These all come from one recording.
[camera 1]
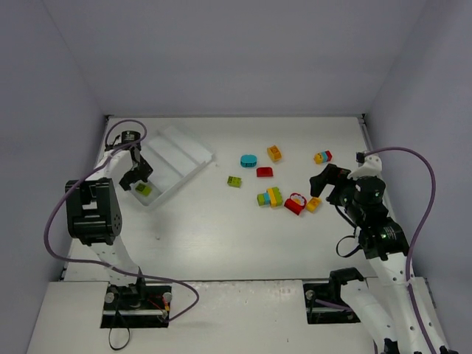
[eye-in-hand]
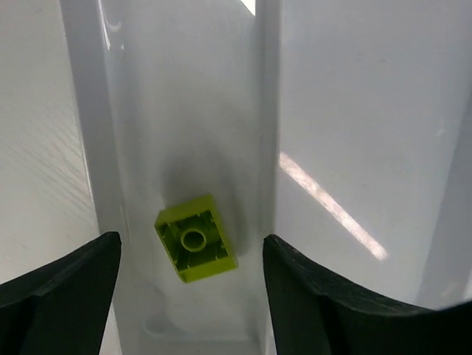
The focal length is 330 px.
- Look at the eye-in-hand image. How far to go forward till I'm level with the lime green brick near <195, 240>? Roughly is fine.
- 1 cm
